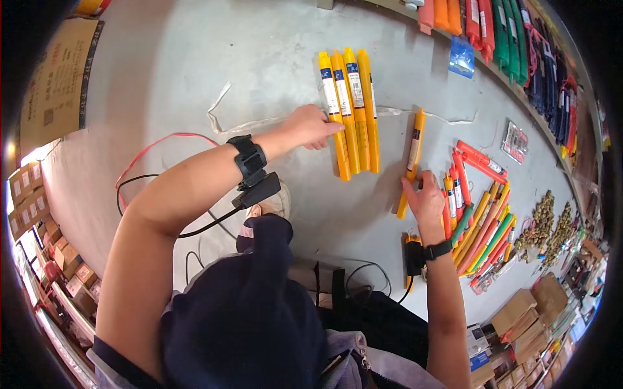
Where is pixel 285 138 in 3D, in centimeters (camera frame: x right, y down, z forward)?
(-3.7, -7.5, 24.7)

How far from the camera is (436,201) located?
0.323 m

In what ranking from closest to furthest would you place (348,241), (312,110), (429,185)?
1. (312,110)
2. (429,185)
3. (348,241)

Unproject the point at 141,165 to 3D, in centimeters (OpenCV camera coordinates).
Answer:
(-45.7, -8.2, 37.4)

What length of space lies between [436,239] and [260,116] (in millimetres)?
403

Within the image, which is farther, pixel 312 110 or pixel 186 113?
pixel 186 113

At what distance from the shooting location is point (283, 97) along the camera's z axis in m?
0.336

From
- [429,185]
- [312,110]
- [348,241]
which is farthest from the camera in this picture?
[348,241]

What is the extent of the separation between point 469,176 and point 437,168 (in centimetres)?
11.7

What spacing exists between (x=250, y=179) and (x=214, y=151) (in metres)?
0.064

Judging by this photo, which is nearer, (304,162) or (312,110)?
(312,110)

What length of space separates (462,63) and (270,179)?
13.84 inches

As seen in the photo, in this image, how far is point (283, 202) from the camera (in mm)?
389

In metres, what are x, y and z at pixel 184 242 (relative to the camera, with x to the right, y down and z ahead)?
(-0.383, 0.137, 0.490)

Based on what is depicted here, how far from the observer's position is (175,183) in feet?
0.520

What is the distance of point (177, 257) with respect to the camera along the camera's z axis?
50.2cm

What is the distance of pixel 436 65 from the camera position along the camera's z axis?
0.291 metres

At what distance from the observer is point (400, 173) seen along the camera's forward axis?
1.275 feet

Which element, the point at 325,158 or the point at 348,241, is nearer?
the point at 325,158

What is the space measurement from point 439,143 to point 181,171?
461 millimetres

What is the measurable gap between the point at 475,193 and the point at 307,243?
0.470 m

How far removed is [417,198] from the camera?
0.349 metres

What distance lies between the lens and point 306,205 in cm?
42.4
